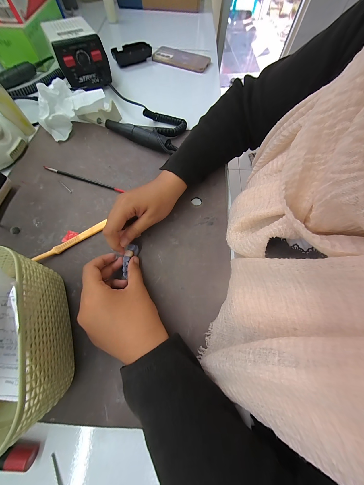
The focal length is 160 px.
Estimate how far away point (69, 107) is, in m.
0.289
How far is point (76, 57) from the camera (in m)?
0.337
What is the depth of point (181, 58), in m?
0.476
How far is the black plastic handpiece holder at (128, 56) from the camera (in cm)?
46.7
